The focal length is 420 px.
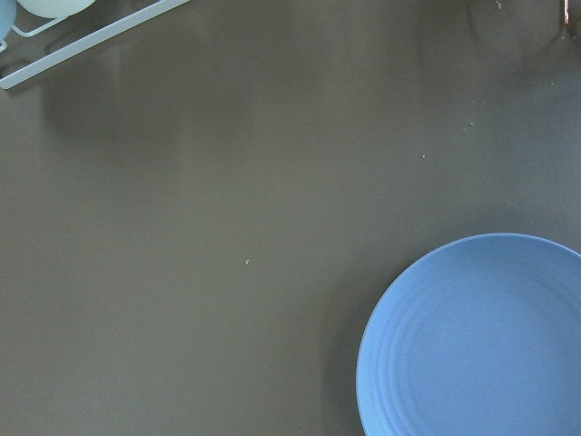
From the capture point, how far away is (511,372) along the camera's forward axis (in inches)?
13.34

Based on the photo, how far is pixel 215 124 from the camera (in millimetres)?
354

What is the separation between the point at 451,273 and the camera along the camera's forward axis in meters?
0.339

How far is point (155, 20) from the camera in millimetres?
359

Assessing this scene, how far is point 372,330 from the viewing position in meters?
0.331

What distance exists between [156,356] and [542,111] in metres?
0.378

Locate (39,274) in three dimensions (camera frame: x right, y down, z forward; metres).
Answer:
(-0.211, 0.045, 0.353)

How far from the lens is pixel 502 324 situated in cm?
34.1

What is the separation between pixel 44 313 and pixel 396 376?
11.61 inches

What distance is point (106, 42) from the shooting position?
1.177 feet

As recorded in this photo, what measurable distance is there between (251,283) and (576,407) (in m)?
0.277

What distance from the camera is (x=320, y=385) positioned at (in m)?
0.345

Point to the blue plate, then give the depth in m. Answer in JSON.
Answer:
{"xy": [481, 345], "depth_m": 0.341}

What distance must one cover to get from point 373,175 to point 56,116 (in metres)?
0.272

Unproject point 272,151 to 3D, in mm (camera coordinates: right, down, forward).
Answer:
(-15, -58, 352)
